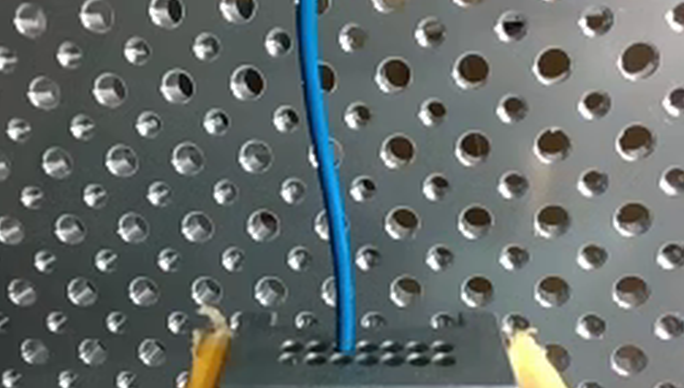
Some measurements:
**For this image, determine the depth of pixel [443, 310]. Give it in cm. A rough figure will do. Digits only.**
23

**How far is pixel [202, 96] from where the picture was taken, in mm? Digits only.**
227

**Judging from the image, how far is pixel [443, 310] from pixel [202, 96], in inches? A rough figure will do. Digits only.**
4

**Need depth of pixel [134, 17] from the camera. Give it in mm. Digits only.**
225

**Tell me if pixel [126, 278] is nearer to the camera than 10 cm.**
No.

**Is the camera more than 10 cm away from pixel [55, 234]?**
Yes.

